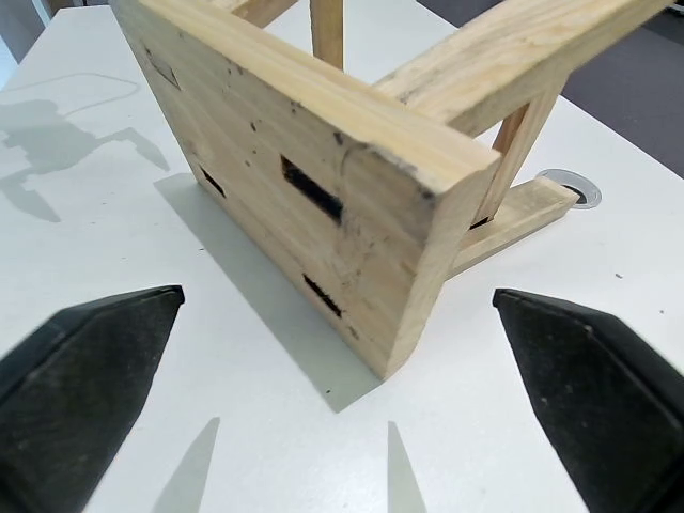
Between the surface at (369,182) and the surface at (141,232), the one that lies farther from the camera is the surface at (141,232).
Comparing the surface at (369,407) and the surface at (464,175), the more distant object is the surface at (369,407).
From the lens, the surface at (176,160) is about 30.4 cm away.
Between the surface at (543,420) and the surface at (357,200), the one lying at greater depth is the surface at (357,200).
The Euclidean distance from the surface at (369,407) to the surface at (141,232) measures 20.8 cm.
